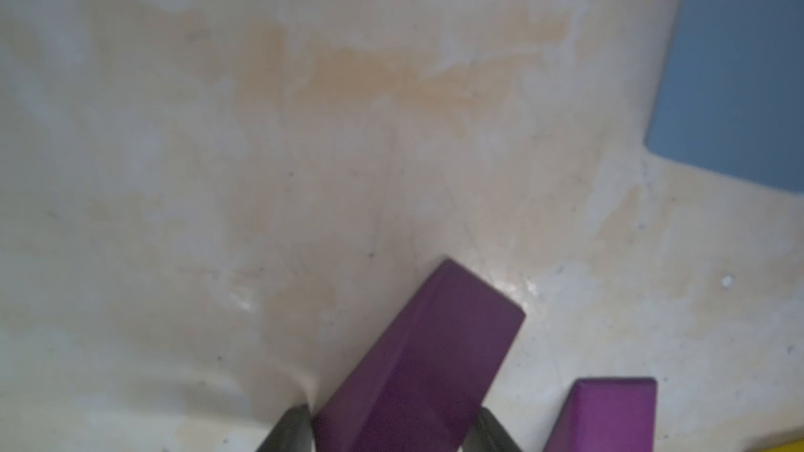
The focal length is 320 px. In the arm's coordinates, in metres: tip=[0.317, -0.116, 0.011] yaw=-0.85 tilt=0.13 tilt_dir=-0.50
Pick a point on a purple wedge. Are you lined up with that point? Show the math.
Purple wedge: pixel (410, 378)
Spot straight below the gripper: (378, 417)
Gap right in the picture: about 0.006 m
Gap up in the picture: about 0.025 m
Picture right, in the arm's axes = (cos(yaw), sin(yaw)) = (cos(-0.85), sin(-0.85)) = (0.660, -0.751)
Picture up, in the arm's axes = (-sin(yaw), cos(yaw)) = (0.751, 0.660)
Move = gap right * picture right + gap up * picture up = 0.006 * (0.660, -0.751) + 0.025 * (0.751, 0.660) = (0.023, 0.012) m
Target = tip + move = (0.317, -0.116) + (0.023, 0.012) = (0.340, -0.104) m
Distance to move = sqrt(0.023^2 + 0.012^2) = 0.026 m
Lined up (within 0.02 m)? 0.026 >= 0.02, so no
